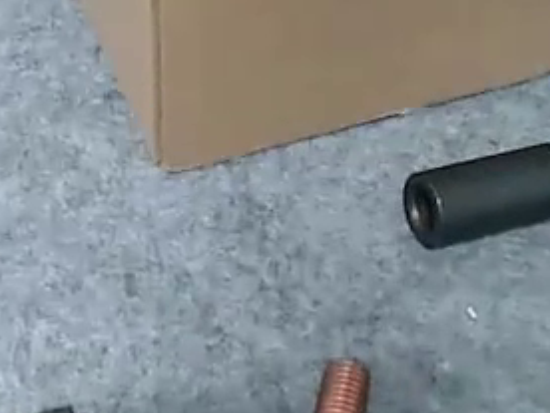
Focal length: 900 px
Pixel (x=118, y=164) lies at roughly 9.0 in from the camera.
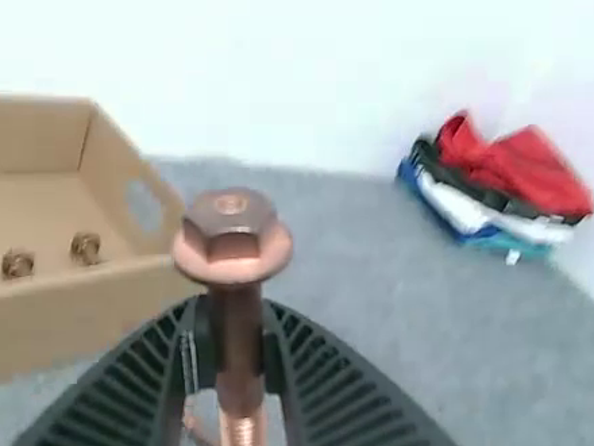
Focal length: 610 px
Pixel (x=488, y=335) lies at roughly 22.3 in from the camera.
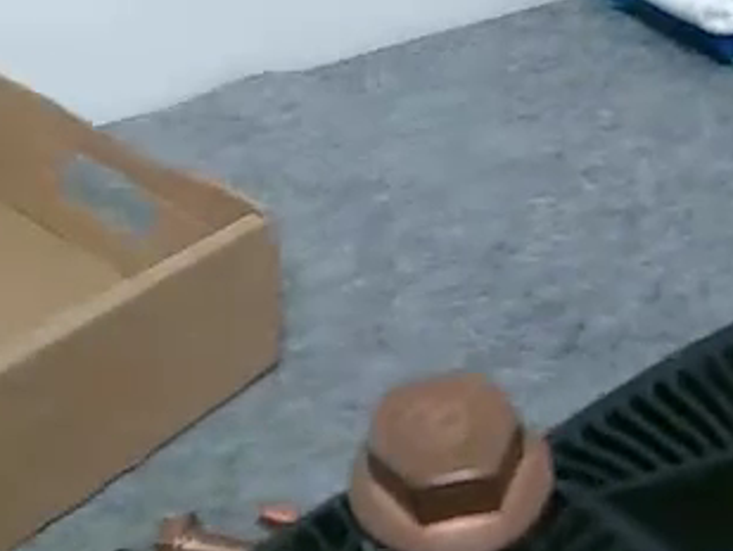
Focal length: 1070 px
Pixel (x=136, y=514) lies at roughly 13.8 in from the camera.
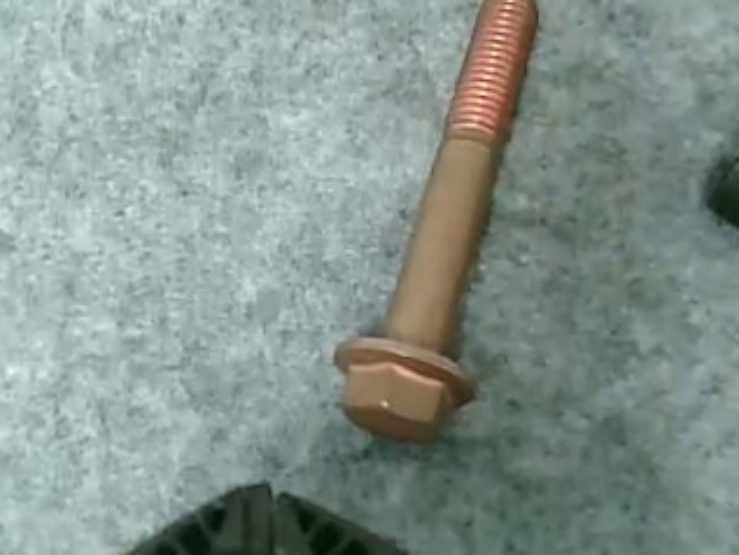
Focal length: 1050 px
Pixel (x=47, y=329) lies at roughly 6.4 in from the camera.
